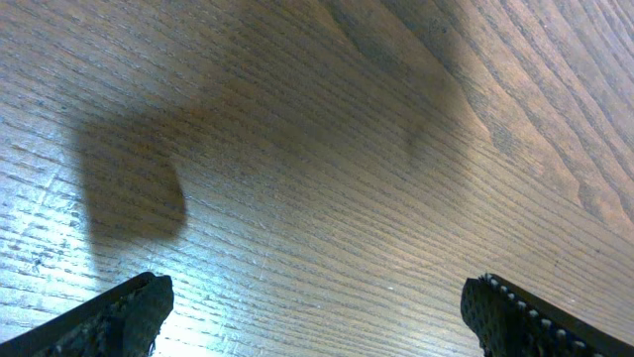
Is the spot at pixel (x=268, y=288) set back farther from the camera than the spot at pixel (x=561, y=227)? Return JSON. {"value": false}
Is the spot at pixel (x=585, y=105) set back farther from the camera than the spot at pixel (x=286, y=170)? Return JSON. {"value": true}
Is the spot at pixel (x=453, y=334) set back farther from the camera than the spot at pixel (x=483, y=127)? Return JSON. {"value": true}
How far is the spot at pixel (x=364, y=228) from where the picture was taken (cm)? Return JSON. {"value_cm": 14.0}
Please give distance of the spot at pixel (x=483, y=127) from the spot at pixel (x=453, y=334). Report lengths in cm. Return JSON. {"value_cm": 11.2}
